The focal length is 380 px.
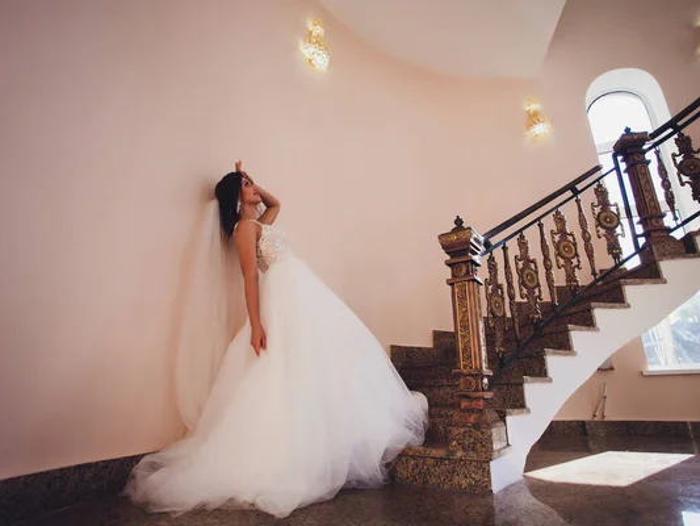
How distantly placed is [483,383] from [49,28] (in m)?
2.61

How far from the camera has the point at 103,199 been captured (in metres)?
1.78

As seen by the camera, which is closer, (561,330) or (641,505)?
(641,505)

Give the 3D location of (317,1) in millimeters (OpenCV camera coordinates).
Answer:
(-319, -2564, 3750)

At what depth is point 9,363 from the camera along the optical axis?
1.40 m

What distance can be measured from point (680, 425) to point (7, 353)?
493 cm

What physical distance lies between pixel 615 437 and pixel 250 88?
173 inches

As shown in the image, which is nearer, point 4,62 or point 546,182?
point 4,62

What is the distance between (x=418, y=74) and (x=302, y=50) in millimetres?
1754

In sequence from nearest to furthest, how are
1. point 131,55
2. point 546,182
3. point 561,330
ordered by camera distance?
1. point 131,55
2. point 561,330
3. point 546,182

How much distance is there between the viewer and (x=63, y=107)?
168cm

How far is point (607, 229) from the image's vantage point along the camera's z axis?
290 centimetres

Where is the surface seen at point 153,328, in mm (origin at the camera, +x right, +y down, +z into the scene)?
(-962, 318, 1888)

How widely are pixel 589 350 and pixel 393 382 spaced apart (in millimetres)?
1513

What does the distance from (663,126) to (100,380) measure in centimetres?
406

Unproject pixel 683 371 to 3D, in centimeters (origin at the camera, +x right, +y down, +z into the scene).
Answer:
(319, 104, 355)

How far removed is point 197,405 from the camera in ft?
6.25

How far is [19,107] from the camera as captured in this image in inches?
60.2

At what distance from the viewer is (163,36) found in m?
2.23

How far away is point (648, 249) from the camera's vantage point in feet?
9.35

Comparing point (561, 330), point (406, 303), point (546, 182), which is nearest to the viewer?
point (561, 330)

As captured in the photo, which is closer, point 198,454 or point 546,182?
point 198,454

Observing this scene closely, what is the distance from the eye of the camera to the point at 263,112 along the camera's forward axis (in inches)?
112
